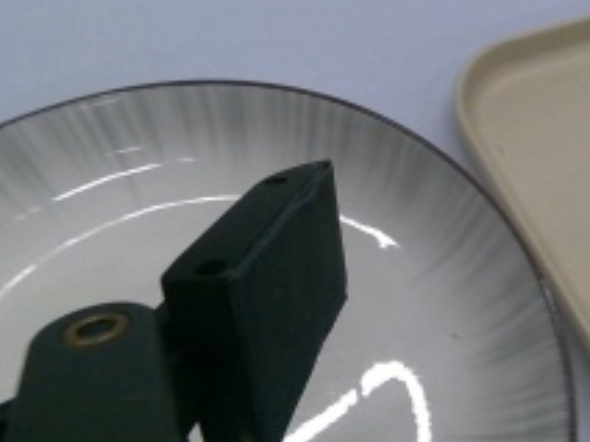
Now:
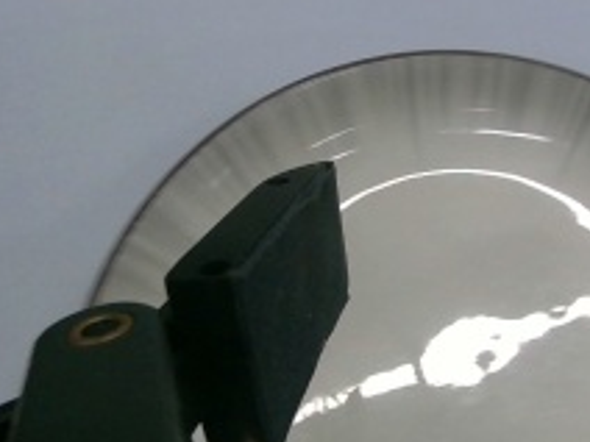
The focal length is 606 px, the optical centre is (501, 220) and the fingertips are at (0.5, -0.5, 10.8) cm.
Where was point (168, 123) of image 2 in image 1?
out of view
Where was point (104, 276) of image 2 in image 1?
out of view
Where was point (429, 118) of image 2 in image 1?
[140, 153]
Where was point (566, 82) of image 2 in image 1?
[280, 101]
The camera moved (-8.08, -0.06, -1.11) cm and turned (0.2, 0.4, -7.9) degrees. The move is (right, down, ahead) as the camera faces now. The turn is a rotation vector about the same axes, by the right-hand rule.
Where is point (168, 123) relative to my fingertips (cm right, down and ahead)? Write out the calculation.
In image 1: out of view, so can't triangulate
Depth: about 18.9 cm
Right of the camera = (x - centre x) * depth / focal length = (168 - 501) * 18.9 / 606 = -10.4 cm
Down from the camera = (y - centre y) * depth / focal length = (123 - 220) * 18.9 / 606 = -3.0 cm
From the fingertips = (right, down, depth) - fingertips = (-10.4, -3.0, 18.9) - (0.5, -0.5, 10.8) = (-10.9, -2.5, 8.1) cm
If I closed now, would that point be between the fingertips? no
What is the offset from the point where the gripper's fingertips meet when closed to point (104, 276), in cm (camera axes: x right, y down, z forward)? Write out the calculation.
In image 1: out of view, so can't triangulate
Depth: about 13.1 cm
Right of the camera = (x - centre x) * depth / focal length = (104 - 501) * 13.1 / 606 = -8.6 cm
Down from the camera = (y - centre y) * depth / focal length = (276 - 220) * 13.1 / 606 = 1.2 cm
From the fingertips = (right, down, depth) - fingertips = (-8.6, 1.2, 13.1) - (0.5, -0.5, 10.8) = (-9.1, 1.7, 2.3) cm
If I closed now, would that point be between the fingertips? no
